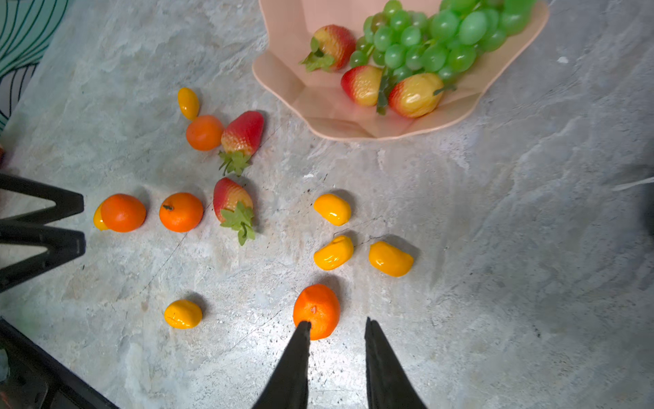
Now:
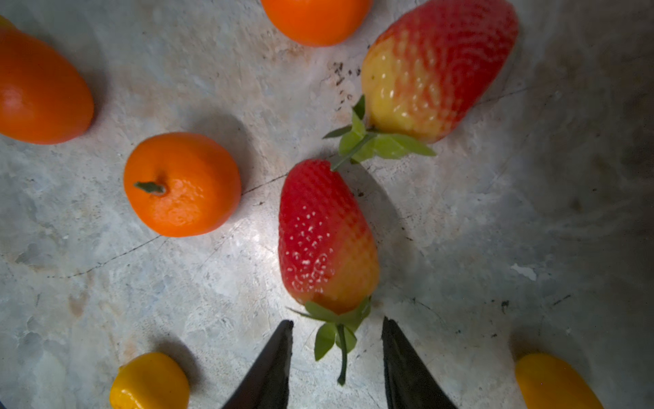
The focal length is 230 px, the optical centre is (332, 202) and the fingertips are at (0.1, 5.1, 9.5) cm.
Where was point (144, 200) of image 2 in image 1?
[167, 214]
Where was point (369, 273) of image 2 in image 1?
[245, 200]
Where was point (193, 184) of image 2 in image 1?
[183, 204]
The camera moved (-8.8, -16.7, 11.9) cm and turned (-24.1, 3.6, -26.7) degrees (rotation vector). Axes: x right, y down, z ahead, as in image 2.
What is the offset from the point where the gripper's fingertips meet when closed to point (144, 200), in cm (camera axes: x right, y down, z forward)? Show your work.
Match in image 1: (167, 214)
Lens distortion: small
Without the rotation = (167, 214) rotated by (24.1, -3.6, 26.7) degrees = (156, 15)
Parallax in y = 15 - 200 = -185 px
Pixels from centre = 15 - 202 = -187 px
Depth = (focal length * move down - pixels from centre * move ahead) / parallax = (230 * (-16.7) - (-187) * 11.9) / (-185) = (-3841 - (-2225.3)) / (-185) = -1615.7 / (-185) = 8.7 cm
Right of the camera = (x - centre x) * depth / focal length = (144 - 332) * 8.7 / 230 = -7.1 cm
Down from the camera = (y - centre y) * depth / focal length = (200 - 202) * 8.7 / 230 = -0.1 cm
From the fingertips = (right, down, depth) - fingertips = (-7.1, -0.1, 8.7) - (0.1, 5.1, 9.5) = (-7.2, -5.2, -0.8) cm
Between the fingers? no
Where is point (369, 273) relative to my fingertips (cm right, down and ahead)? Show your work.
Match in image 1: (245, 200)
Lens distortion: small
Without the rotation = (245, 200) rotated by (24.1, -3.6, 26.7) degrees = (252, 47)
Parallax in y = 47 - 273 = -226 px
Pixels from centre = 47 - 202 = -155 px
Depth = (focal length * move down - pixels from centre * move ahead) / parallax = (230 * (-16.7) - (-155) * 11.9) / (-226) = (-3841 - (-1844.5)) / (-226) = -1996.5 / (-226) = 8.8 cm
Right of the camera ≈ 1.4 cm
Down from the camera ≈ 2.5 cm
From the fingertips = (right, down, depth) - fingertips = (1.4, 2.5, 8.8) - (0.1, 5.1, 9.5) = (1.3, -2.6, -0.7) cm
Between the fingers? no
